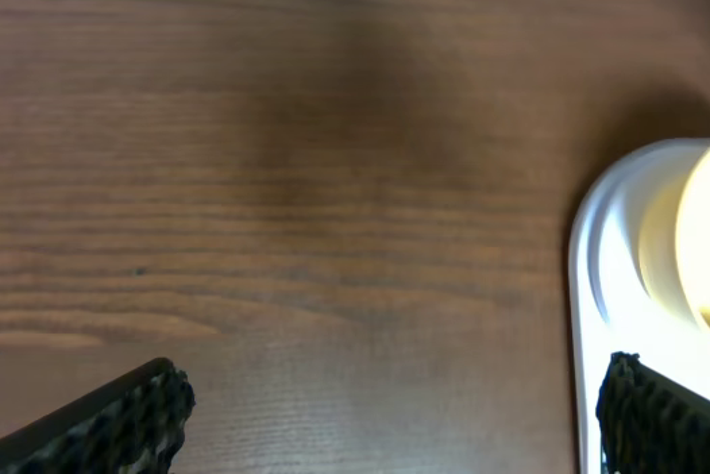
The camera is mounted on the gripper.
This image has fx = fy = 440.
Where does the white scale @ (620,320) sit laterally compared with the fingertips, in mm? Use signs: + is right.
120
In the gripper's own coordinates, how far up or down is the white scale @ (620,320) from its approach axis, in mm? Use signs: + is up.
-74
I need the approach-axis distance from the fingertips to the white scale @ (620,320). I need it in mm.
118
